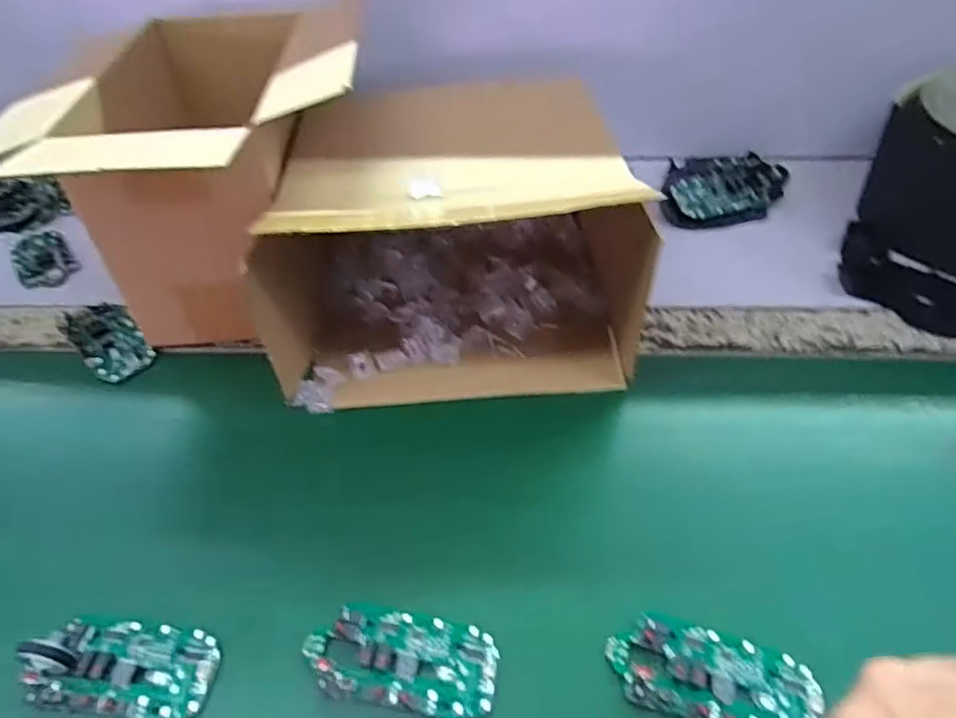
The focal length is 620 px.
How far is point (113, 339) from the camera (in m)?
0.483
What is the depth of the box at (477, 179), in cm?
46.3
